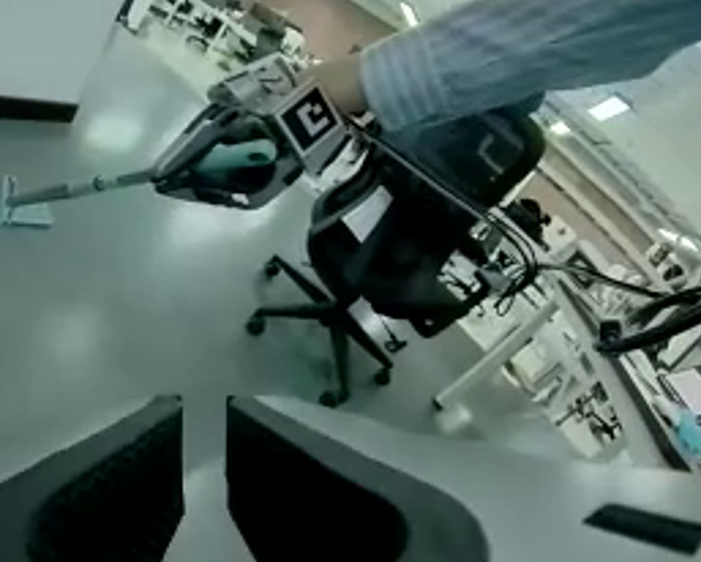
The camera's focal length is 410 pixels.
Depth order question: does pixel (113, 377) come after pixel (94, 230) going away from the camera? no
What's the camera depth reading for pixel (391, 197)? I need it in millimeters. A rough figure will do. 1164 mm
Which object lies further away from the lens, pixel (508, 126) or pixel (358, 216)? pixel (358, 216)
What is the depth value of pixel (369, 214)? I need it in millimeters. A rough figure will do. 1200 mm
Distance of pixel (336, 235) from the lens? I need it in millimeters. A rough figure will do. 1258 mm
